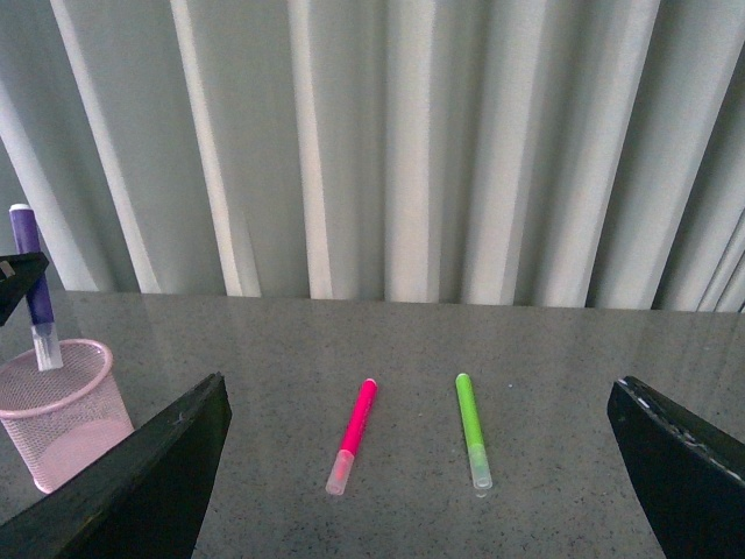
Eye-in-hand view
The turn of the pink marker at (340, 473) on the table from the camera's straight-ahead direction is 14 deg.
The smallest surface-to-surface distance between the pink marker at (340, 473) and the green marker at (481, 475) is 0.083 m.
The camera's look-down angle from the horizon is 28 deg.
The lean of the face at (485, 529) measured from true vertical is 90 deg.
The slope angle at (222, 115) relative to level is 87 deg.
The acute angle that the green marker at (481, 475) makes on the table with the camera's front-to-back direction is 2 deg.
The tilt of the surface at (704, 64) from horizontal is 86 deg.
